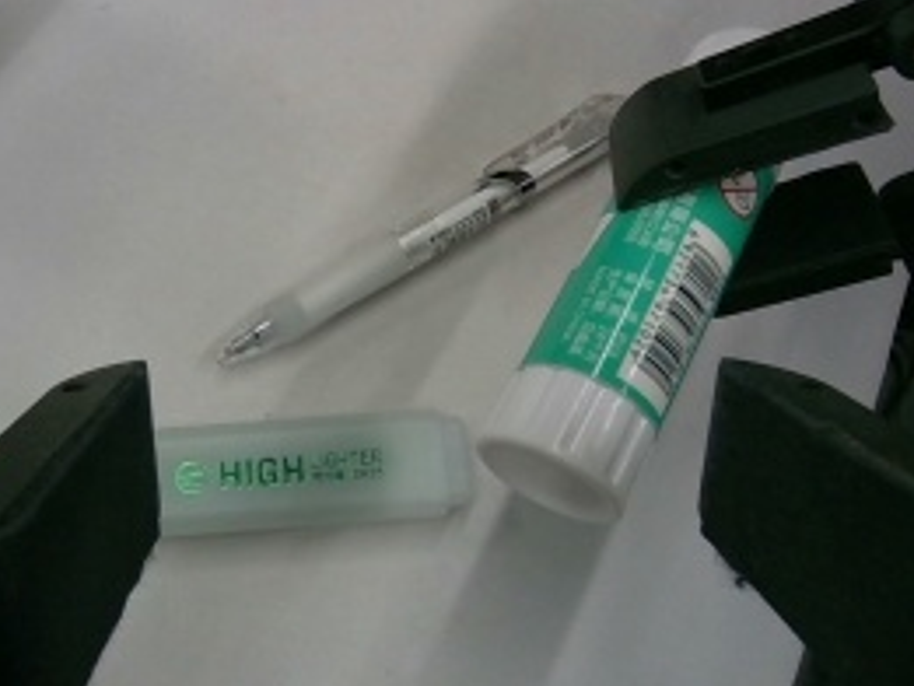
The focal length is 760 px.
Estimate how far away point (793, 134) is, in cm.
11.7
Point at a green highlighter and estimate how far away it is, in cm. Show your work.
Position in the image: (302, 477)
Opposite edges: (311, 416), (319, 524)
Apparent size = sqrt((319 - 311)^2 + (524 - 416)^2) = 108 px
True size ≈ 2.4 cm
Distance = focal length * true size / apparent size = 760 * 2.4 / 108 = 16.9 cm
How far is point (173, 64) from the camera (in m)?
0.22
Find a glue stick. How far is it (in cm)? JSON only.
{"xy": [628, 316], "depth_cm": 12.0}
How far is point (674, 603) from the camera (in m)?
0.19
